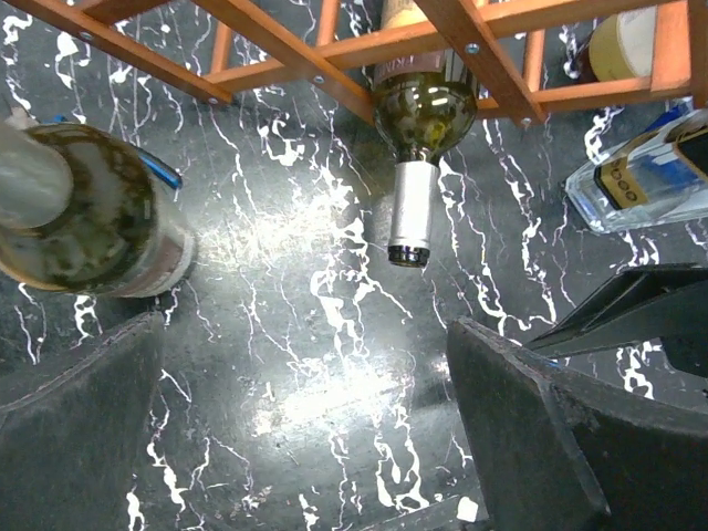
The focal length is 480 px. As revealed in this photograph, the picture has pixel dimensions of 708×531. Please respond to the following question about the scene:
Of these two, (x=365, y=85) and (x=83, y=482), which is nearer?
(x=83, y=482)

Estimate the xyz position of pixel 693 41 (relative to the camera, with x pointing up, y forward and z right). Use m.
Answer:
(0.110, 0.249, 0.166)

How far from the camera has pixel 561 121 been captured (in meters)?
0.461

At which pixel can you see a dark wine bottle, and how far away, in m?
[420, 111], 0.321 m

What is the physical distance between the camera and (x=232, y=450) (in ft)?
1.229

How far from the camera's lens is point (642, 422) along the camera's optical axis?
0.234 ft

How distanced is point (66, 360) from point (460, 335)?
102 millimetres

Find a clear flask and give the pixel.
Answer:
(682, 167)

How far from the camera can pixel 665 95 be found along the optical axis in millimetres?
308

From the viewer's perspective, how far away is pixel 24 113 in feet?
1.122

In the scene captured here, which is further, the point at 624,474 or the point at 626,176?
the point at 626,176

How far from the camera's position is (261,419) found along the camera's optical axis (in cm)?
38.1

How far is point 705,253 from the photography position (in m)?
0.486

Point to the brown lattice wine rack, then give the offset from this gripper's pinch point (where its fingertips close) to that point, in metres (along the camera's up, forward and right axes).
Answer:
(294, 51), offset (0.150, 0.143, -0.021)

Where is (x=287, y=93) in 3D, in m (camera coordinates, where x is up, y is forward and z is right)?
(0.147, 0.405, -0.057)

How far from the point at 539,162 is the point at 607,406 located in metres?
0.409

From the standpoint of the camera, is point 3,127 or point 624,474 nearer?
point 624,474

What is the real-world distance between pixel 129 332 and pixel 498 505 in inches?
3.91

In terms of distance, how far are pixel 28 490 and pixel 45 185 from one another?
3.94 inches

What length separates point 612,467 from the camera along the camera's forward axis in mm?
72
